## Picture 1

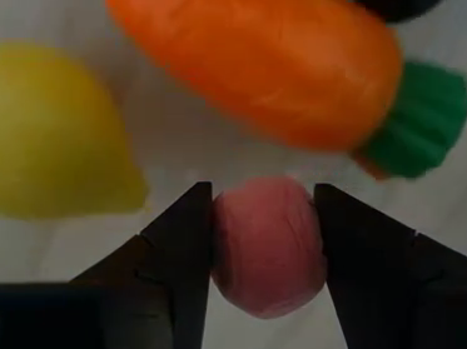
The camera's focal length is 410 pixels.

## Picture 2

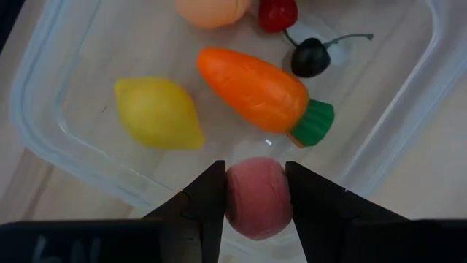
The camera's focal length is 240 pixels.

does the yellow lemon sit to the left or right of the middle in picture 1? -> Left
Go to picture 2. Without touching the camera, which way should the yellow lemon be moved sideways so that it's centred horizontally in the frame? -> Right
